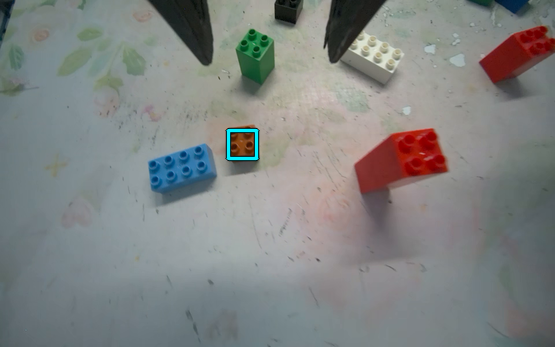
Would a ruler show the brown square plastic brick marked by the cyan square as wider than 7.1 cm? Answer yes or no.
No.
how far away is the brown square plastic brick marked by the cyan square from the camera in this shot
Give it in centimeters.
21.3
